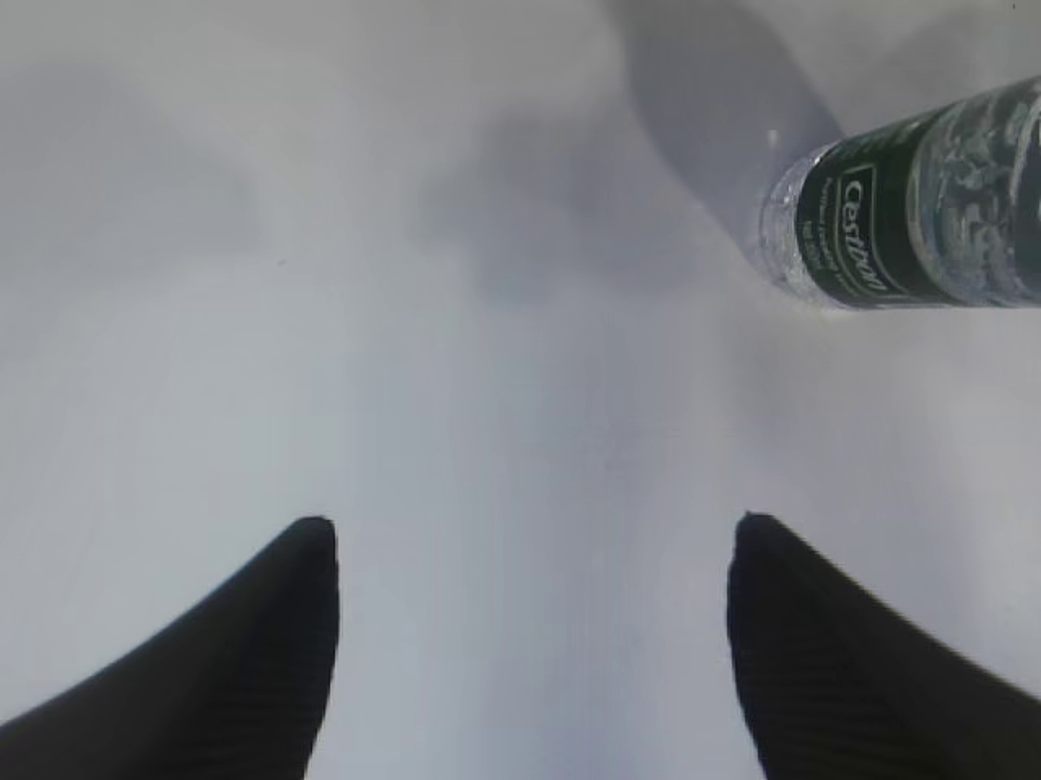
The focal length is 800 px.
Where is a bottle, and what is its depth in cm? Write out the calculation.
Position in the image: (916, 212)
Edge pixels: (896, 124), (898, 306)
Size in pixels = √((898 - 896)² + (306 - 124)²) = 182 px
Real size ≈ 5.4 cm
Distance from the camera = focal length · real size / size in pixels = 800 · 5.4 / 182 = 23.7 cm
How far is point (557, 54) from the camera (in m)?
0.28
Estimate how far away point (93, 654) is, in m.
0.25
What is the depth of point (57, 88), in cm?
24.0
